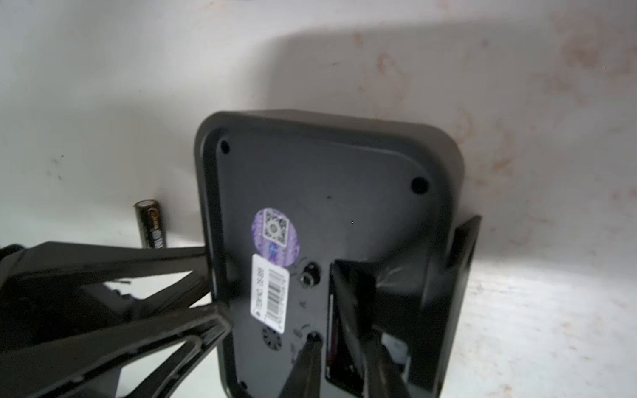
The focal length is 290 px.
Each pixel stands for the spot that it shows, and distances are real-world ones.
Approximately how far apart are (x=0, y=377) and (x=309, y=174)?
105 mm

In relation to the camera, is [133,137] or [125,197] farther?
[125,197]

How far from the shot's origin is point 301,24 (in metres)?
0.120

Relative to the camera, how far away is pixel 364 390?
10.0 centimetres

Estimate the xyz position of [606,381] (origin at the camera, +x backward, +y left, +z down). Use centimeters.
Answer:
(-9.8, -10.7, 6.3)

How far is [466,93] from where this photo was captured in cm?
9.6

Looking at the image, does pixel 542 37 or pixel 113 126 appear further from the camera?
pixel 113 126

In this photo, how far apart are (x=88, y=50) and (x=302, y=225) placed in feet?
0.692

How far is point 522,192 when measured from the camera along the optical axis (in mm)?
96

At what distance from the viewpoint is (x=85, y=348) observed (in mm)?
98

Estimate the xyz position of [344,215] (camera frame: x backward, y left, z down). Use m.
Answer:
(-0.091, -0.009, 0.005)

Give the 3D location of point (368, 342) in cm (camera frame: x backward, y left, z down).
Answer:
(-9.2, -1.7, 4.3)

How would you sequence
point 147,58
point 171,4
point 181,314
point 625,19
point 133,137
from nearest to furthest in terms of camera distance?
point 625,19 → point 181,314 → point 171,4 → point 147,58 → point 133,137

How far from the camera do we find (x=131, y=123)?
0.672 ft

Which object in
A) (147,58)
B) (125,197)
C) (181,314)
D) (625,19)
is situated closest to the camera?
(625,19)

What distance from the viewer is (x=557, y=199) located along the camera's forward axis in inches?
3.58

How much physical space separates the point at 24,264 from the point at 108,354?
0.060 metres

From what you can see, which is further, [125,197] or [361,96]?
[125,197]

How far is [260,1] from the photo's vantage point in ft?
0.414

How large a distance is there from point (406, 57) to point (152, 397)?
162mm

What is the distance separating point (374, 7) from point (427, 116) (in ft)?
0.139

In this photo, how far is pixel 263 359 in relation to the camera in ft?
0.448
